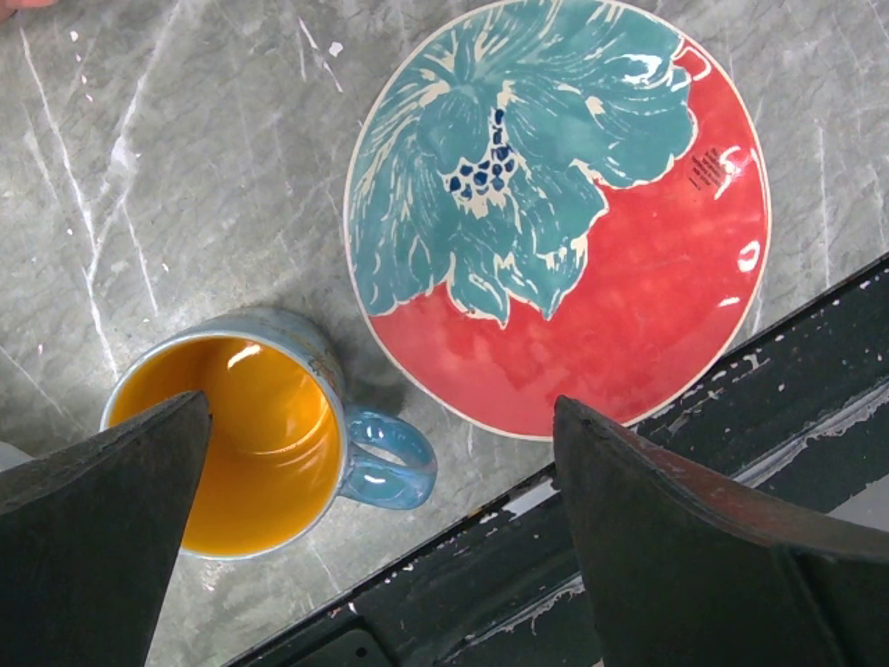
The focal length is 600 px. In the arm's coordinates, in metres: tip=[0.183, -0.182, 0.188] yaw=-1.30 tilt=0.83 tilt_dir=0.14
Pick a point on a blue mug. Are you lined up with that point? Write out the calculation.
Blue mug: at (389, 485)
Spot straight below the gripper: (348, 346)
Error right in the picture ≈ 0.012 m
Error up in the picture ≈ -0.047 m
Picture right, in the arm's axes = (cos(yaw), sin(yaw)) = (cos(-1.30), sin(-1.30)) = (0.267, -0.964)
Picture up, in the arm's axes = (-sin(yaw), cos(yaw)) = (0.964, 0.267)
Move = error right * picture right + error up * picture up = 0.012 * (0.267, -0.964) + (-0.047) * (0.964, 0.267) = (-0.042, -0.024) m
New position = tip + move = (0.183, -0.182) + (-0.042, -0.024) = (0.141, -0.206) m
Length of the move = sqrt((-0.042)^2 + (-0.024)^2) = 0.048 m
Lined up (within 0.02 m)? 0.048 >= 0.02, so no
